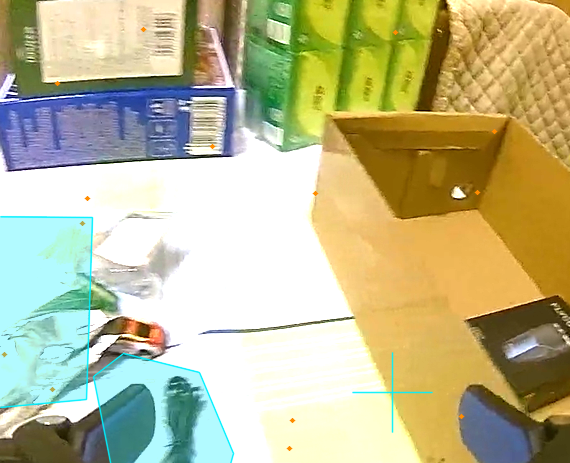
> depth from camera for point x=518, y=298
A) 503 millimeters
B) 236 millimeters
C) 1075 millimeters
A
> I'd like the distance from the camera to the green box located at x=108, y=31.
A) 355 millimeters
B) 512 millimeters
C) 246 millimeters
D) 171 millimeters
B
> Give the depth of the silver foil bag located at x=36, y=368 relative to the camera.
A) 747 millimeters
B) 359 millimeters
B
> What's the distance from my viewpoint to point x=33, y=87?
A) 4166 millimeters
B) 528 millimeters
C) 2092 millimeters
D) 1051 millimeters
B
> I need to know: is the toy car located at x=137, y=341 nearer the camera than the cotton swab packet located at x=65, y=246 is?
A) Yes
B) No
A
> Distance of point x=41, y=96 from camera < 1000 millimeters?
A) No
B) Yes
B
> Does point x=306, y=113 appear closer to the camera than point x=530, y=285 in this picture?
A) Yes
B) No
B
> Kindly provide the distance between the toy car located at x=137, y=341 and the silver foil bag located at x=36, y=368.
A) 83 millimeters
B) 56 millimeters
A
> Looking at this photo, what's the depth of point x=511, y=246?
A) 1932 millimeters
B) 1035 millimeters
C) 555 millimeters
C
